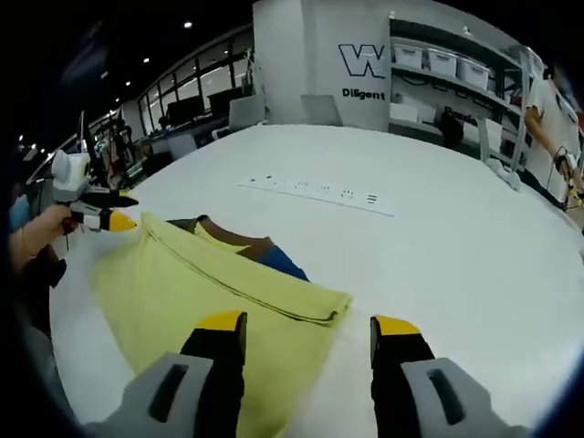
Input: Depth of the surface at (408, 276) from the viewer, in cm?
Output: Estimated at 17.8 cm.
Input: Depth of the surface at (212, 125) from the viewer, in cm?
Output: Estimated at 176.8 cm.
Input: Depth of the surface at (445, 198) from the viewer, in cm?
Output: Estimated at 29.3 cm.
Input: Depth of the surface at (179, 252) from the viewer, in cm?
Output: Estimated at 21.4 cm.
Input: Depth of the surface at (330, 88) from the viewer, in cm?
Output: Estimated at 193.3 cm.
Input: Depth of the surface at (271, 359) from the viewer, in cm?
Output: Estimated at 12.1 cm.
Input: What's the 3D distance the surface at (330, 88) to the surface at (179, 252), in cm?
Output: Roughly 253.8 cm.
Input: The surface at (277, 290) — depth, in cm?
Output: Estimated at 17.0 cm.
